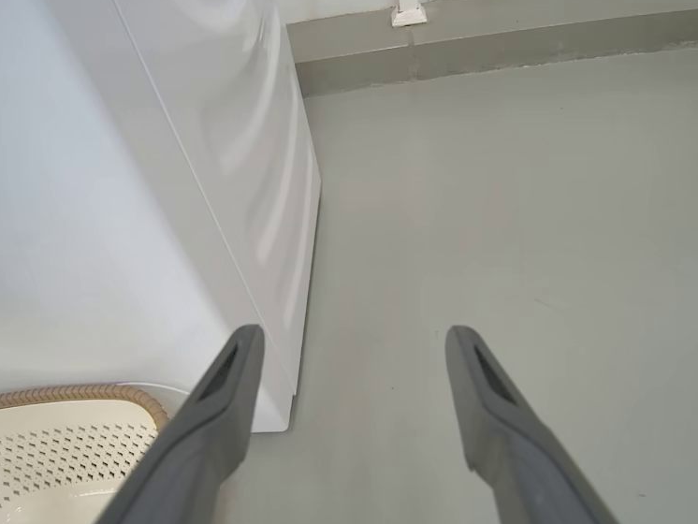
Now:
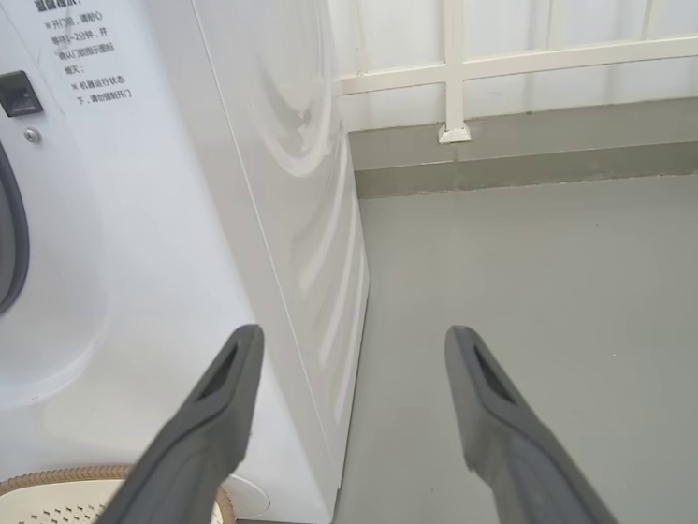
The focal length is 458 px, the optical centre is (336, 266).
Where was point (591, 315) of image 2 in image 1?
[554, 202]
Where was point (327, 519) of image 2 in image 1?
[282, 426]
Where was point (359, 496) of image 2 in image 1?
[317, 399]
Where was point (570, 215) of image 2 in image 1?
[533, 101]
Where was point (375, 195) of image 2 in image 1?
[323, 90]
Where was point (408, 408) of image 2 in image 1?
[365, 308]
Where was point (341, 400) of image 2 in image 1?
[291, 303]
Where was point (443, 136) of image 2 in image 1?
[396, 18]
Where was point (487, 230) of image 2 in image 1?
[447, 121]
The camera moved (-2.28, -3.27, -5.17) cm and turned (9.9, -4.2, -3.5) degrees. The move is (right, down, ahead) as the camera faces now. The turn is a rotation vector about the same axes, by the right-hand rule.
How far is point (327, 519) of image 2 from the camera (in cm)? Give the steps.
Same point in image 1: (282, 426)
Lens distortion: small
Corrected for the turn = (282, 426) rotated by (-9.9, 4.2, 3.5) degrees = (300, 517)
Shift in x = 300 - 327 = -27 px
Pixels from centre = 300 - 336 = -36 px
Depth = (focal length * move right - pixels from centre * move ahead) / shift = (458 * (-2.28) - (-36) * (-5.17)) / (-27) = (-1044.24 - 186.12) / (-27) = -1230.36 / (-27) = 45.6 cm
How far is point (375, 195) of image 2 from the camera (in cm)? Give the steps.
Same point in image 1: (323, 90)
Lens distortion: small
Corrected for the turn = (323, 90) rotated by (-9.9, 4.2, 3.5) degrees = (364, 176)
Shift in y = 176 - 195 = -19 px
Pixels from centre = 176 - 266 = -90 px
Depth = (focal length * move down - pixels from centre * move ahead) / shift = (458 * (-3.27) - (-90) * (-5.17)) / (-19) = (-1497.66 - 465.3) / (-19) = -1962.96 / (-19) = 103.3 cm
